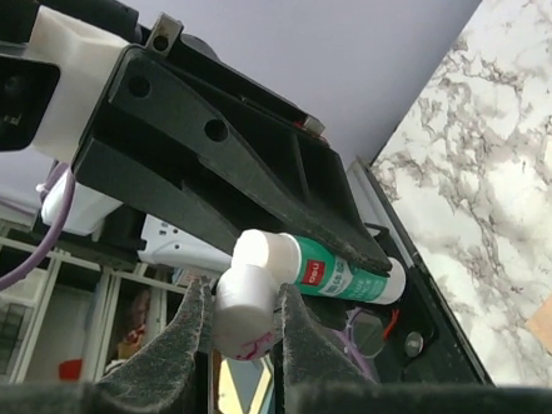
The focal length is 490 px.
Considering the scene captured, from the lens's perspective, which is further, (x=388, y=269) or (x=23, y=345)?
(x=23, y=345)

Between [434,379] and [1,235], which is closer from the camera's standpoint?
[434,379]

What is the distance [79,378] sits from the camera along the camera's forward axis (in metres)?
2.537

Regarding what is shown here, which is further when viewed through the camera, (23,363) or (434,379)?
(23,363)

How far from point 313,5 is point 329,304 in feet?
2.052

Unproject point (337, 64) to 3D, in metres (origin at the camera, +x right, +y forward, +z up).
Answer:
(0.095, 0.765, 0.220)

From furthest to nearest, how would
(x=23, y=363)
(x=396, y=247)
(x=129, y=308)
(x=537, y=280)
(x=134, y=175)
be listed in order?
(x=129, y=308) > (x=23, y=363) > (x=396, y=247) > (x=537, y=280) > (x=134, y=175)

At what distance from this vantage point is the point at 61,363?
8.388 ft

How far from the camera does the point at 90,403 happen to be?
39 mm

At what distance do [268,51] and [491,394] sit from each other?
75.0 cm

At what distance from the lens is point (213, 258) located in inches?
22.05

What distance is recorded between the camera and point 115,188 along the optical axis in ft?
0.647

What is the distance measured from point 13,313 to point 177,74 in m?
2.739

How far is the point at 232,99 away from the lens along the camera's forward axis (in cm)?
20.3

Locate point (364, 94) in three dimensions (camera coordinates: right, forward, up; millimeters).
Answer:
(143, 797, 181)

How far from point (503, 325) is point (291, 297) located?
43.3 centimetres

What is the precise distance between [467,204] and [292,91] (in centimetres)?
33.4

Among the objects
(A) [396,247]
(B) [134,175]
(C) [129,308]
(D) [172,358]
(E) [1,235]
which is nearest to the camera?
(D) [172,358]

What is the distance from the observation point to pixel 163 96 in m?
0.184

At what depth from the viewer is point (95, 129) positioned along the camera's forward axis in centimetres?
19.6

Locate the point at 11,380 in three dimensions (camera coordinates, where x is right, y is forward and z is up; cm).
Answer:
(-123.4, 223.9, -81.2)

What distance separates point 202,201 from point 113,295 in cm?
283.2

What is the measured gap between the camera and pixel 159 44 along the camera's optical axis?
0.197 metres
